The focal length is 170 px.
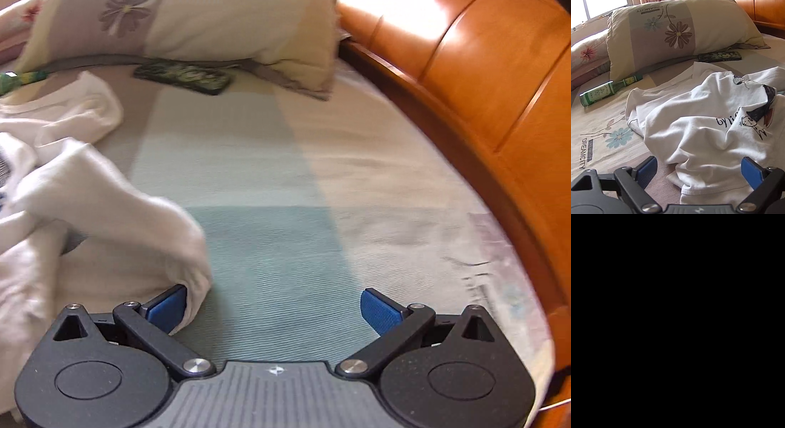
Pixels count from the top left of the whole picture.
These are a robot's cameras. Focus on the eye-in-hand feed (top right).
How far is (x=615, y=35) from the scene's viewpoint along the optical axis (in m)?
0.587

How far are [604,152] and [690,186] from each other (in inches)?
8.94

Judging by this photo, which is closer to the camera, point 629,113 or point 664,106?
point 664,106

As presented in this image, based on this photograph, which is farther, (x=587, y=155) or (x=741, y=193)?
(x=587, y=155)

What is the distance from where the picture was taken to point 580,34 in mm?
1932

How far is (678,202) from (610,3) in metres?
2.708

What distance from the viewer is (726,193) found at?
0.172 m

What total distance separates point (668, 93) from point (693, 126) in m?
0.227

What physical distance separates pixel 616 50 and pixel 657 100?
314 mm

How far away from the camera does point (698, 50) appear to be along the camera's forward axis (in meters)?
0.619

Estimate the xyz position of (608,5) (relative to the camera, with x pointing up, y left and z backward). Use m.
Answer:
(1.538, 1.093, -2.018)

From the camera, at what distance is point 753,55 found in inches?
22.22

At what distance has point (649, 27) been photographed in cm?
56.8

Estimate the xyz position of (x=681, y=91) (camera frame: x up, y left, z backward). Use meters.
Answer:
(0.042, -0.009, -0.438)

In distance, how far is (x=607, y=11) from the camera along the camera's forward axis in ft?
6.663

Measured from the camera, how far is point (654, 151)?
0.822ft

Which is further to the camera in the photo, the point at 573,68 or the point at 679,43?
the point at 573,68
